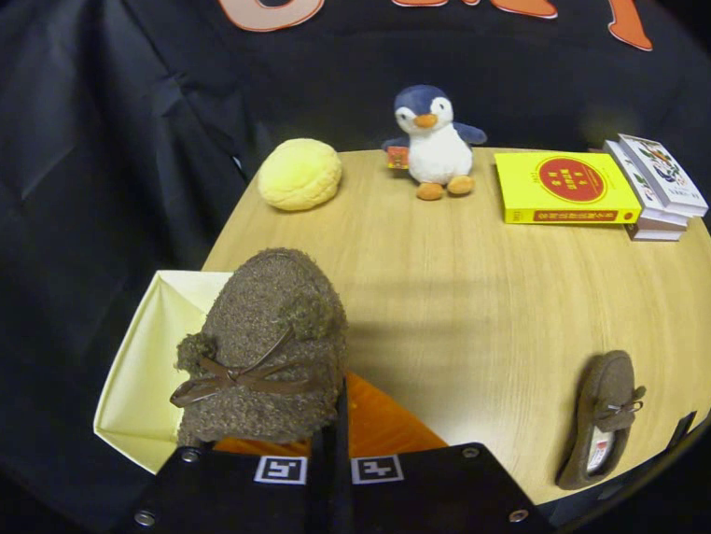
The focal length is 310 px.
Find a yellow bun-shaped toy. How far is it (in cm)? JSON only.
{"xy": [300, 175], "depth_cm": 54.9}
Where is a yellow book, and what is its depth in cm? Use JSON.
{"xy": [562, 186], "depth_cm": 41.4}
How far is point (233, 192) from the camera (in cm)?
107.6
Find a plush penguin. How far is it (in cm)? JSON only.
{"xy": [437, 142], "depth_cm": 48.5}
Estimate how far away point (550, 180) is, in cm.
43.3
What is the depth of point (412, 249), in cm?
48.2
